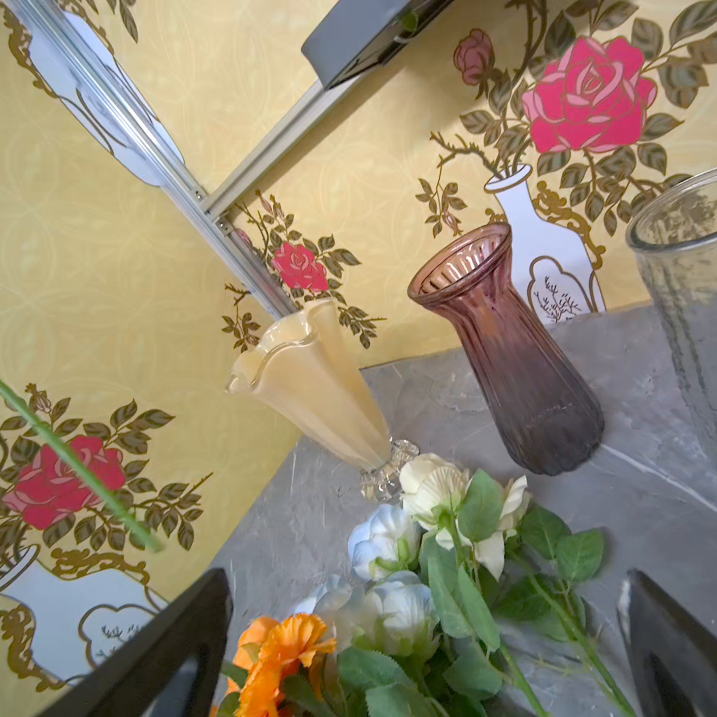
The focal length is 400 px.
If someone wants the gripper to back off from the dark purple vase, which way, left or right, should they move it in the camera's view? Answer: left
Which side of the frame, right or left, is free of the dark purple vase? Answer: left
